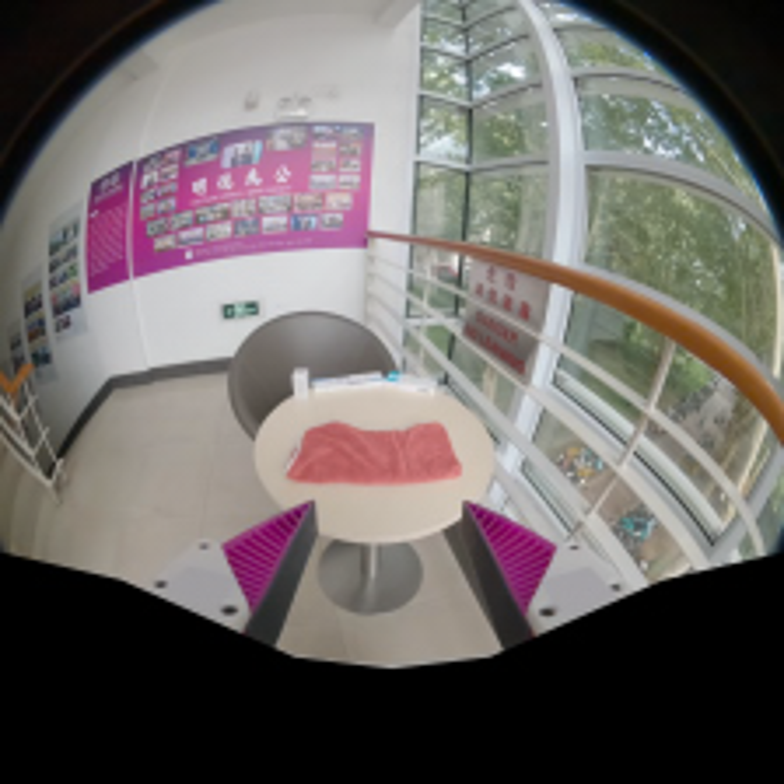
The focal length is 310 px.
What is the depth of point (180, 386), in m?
2.31
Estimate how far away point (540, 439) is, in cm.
212.5
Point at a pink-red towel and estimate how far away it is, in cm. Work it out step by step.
Location: (337, 453)
Endpoints: (295, 455), (453, 455)
Size in pixels = 453 - 295 = 158 px
Real size ≈ 35.8 cm
Depth = focal length · real size / size in pixels = 310 · 35.8 / 158 = 70.2 cm
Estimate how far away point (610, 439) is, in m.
1.45
